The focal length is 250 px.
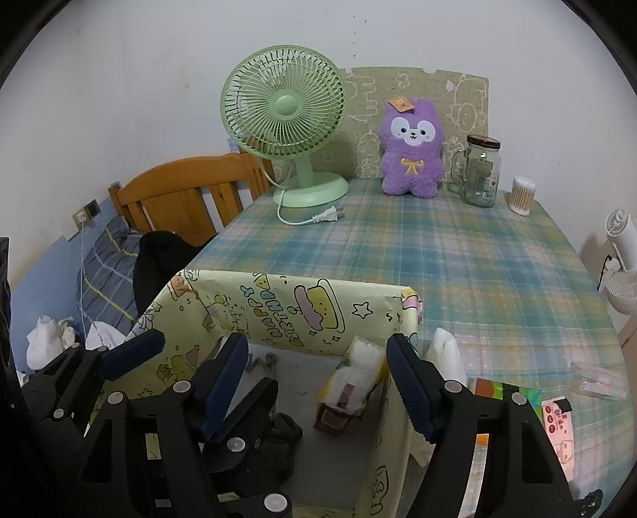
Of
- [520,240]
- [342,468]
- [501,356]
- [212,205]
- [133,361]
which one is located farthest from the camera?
[212,205]

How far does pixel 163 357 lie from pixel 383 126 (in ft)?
1.740

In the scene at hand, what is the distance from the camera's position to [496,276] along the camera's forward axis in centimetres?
26.3

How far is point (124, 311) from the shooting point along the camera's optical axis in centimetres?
64.1

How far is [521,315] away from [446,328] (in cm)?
10.7

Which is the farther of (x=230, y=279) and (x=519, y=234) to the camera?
(x=519, y=234)

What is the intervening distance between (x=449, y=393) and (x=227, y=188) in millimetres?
761

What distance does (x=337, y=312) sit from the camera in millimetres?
167

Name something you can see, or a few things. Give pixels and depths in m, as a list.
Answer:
- white soft packet (448, 355): 0.140 m
- tissue pack (358, 379): 0.122 m
- pouch (285, 432): 0.137 m

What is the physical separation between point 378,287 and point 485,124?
53.6 cm

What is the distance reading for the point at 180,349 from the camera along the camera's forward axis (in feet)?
0.618

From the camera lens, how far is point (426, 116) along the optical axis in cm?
38.7

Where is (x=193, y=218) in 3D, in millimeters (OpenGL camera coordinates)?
(-462, 206, -822)

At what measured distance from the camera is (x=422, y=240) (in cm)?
34.4

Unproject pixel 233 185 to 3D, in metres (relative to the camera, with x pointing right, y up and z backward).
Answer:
(-0.254, 0.269, -0.687)

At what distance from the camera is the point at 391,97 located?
1.383 feet

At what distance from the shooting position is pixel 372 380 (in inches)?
4.76

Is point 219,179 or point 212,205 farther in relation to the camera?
point 212,205
